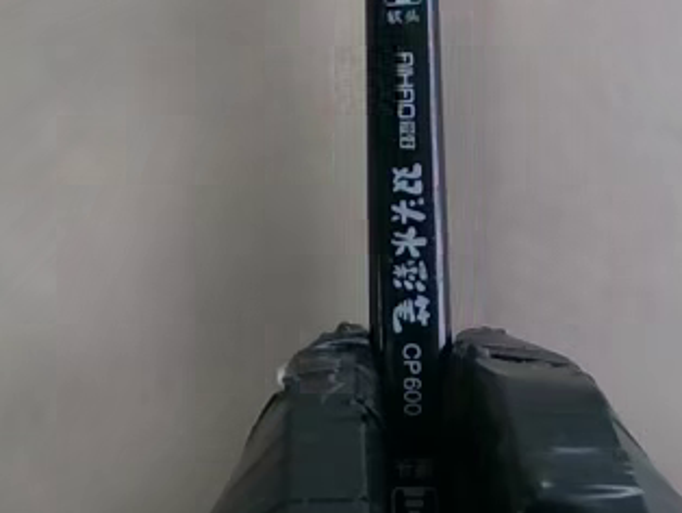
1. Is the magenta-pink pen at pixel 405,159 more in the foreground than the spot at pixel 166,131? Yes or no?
Yes.
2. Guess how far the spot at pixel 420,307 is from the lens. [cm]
9.0
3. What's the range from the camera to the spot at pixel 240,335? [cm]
11.3
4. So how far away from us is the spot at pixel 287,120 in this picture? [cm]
12.5
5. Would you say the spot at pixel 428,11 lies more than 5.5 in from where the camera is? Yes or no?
No.
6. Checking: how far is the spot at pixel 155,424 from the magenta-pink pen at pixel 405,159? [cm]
4.6
